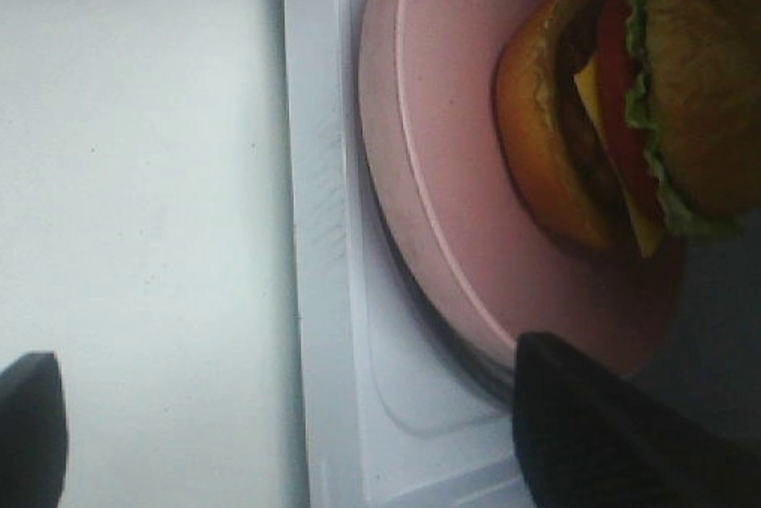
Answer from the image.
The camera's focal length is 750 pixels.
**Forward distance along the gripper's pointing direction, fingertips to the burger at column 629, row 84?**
Approx. 15.0 cm.

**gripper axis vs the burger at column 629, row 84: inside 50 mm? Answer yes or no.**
No

